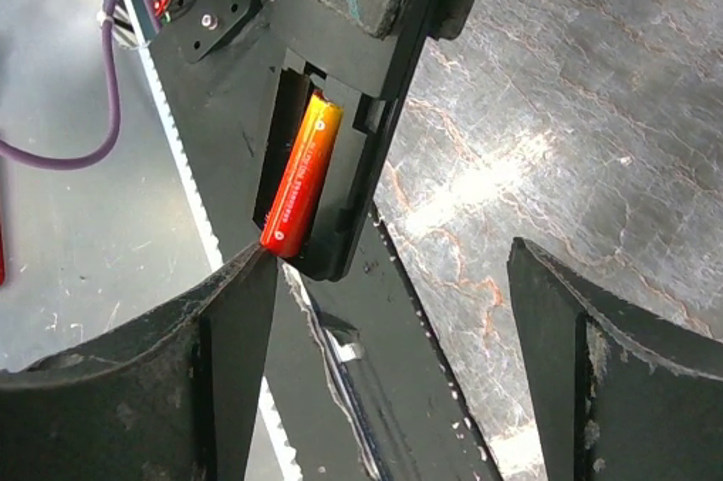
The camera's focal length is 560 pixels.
(1) Longest visible extent of the orange-red battery (cm)?
Solution: Approximately 4.0 centimeters.
(2) Tell me the distance from the viewpoint to the orange-red battery. Answer in cm.
Solution: It's roughly 13.6 centimeters from the lens.
